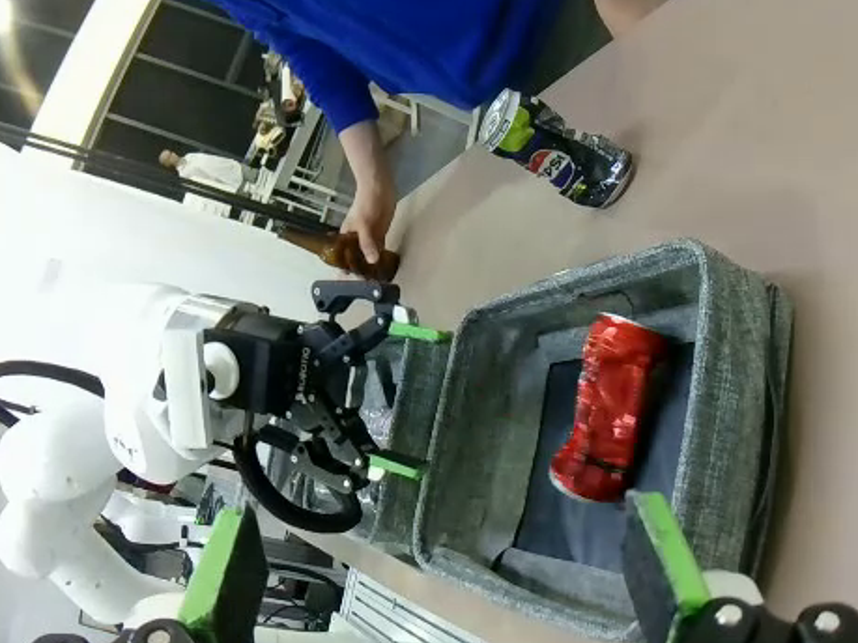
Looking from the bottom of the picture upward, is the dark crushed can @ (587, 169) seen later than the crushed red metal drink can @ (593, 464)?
yes
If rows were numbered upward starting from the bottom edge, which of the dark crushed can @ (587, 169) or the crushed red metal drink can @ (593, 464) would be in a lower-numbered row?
the crushed red metal drink can
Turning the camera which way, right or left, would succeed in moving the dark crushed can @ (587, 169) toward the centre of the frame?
right
